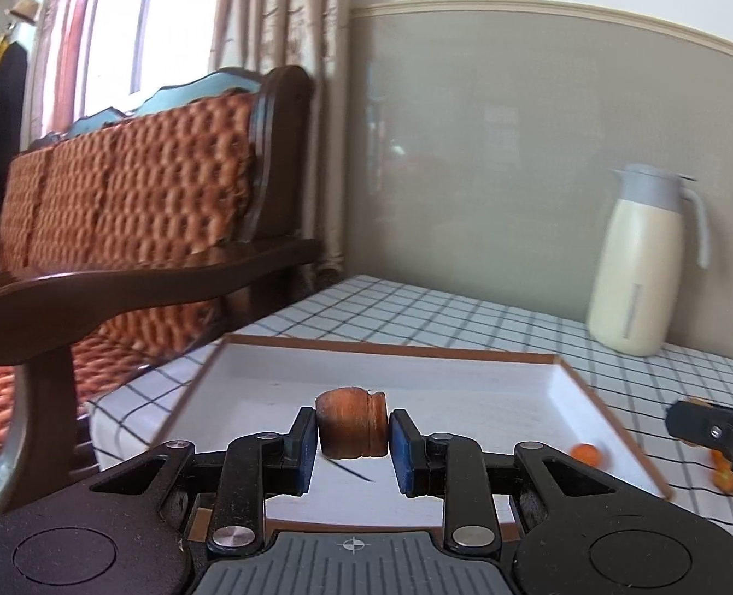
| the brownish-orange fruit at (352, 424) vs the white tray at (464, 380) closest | the brownish-orange fruit |
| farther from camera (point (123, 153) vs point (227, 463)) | point (123, 153) |
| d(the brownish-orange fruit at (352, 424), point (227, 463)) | 6 cm |
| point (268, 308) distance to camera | 70 cm |
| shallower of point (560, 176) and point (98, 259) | point (560, 176) |
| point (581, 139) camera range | 59 cm |
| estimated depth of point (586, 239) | 63 cm |
